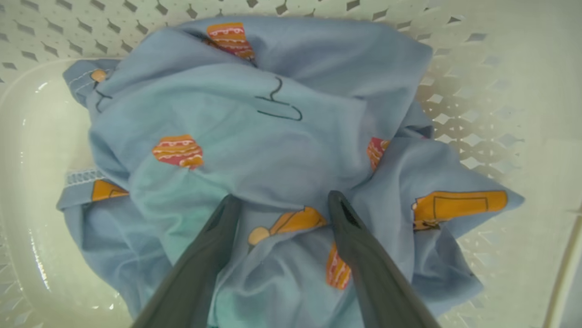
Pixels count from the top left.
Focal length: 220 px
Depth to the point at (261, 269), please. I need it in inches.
3.2 in, roughly.

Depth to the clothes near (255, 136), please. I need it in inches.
3.3 in, roughly.

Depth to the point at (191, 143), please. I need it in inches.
3.3 in, roughly.

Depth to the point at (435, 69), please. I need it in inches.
3.9 in, roughly.

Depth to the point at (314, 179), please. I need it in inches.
3.5 in, roughly.

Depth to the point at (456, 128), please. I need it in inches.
4.3 in, roughly.

